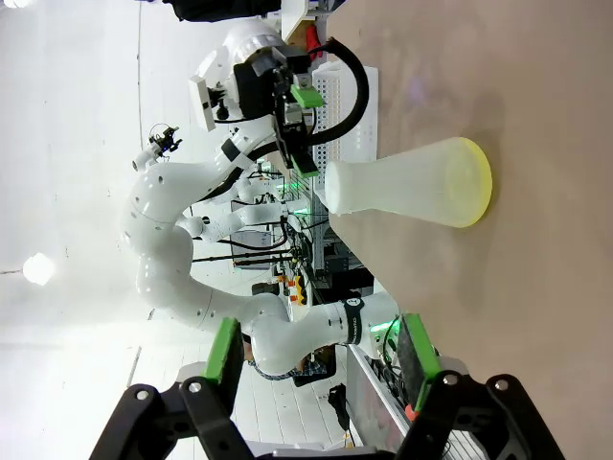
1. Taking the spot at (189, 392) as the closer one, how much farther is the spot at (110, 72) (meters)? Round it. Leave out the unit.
3.5
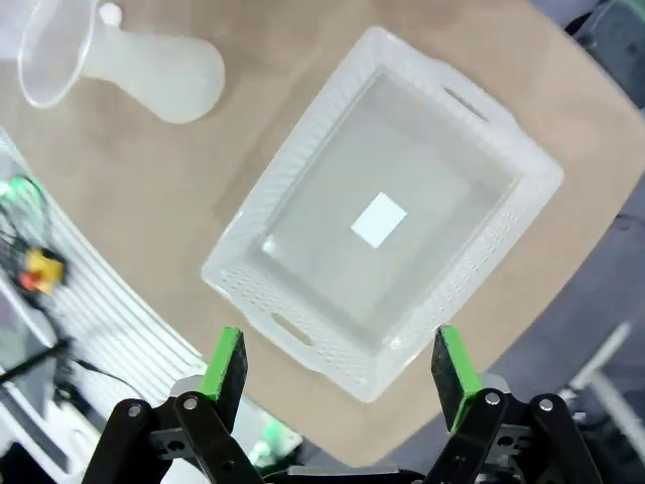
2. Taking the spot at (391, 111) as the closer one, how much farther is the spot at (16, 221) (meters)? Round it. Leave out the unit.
0.3
